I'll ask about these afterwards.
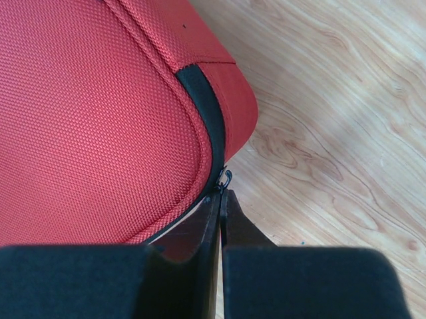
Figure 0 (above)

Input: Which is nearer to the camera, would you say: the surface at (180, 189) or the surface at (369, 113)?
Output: The surface at (180, 189)
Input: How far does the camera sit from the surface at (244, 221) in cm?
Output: Around 9.7cm
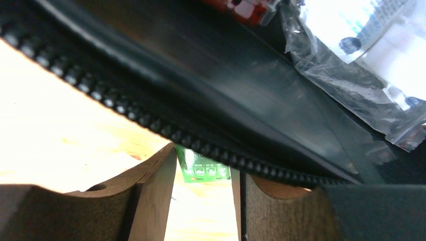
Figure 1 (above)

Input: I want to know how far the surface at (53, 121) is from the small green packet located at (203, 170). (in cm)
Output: Around 10.6cm
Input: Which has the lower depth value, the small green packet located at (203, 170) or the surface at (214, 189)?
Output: The small green packet located at (203, 170)
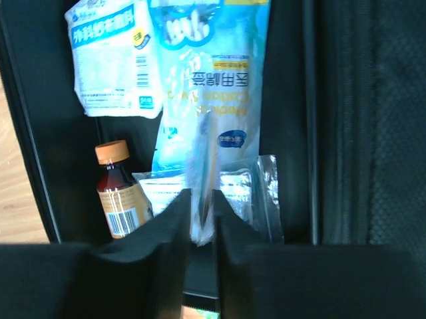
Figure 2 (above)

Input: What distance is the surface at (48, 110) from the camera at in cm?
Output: Around 23.9cm
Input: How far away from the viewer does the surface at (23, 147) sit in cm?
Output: Around 22.6cm
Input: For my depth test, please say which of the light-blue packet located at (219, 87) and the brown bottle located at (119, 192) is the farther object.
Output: The brown bottle
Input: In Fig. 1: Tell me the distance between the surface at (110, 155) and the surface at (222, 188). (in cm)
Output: Around 9.8cm
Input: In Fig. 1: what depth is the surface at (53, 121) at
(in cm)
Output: Around 14.3cm
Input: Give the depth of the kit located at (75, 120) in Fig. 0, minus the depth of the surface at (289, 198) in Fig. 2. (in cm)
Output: -11.5cm
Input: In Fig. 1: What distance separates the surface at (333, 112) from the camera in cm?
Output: Around 10.4cm
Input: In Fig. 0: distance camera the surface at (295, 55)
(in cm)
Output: Around 20.5cm
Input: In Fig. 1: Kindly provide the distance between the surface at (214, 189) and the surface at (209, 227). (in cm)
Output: Around 7.7cm
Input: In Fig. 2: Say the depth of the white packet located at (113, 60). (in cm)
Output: Around 24.2cm
